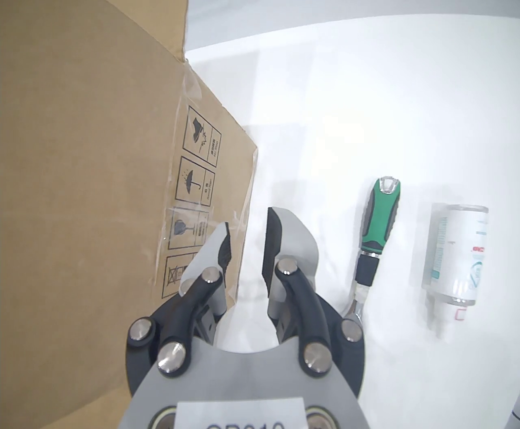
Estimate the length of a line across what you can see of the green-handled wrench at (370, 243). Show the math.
True size ≈ 16.7 cm
Opposite edges: (351, 313), (390, 176)
Apparent size = √((390 - 351)² + (313 - 176)²) = 142 px
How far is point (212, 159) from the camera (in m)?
0.189
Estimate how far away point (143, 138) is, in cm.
11.8
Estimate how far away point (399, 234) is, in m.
0.223
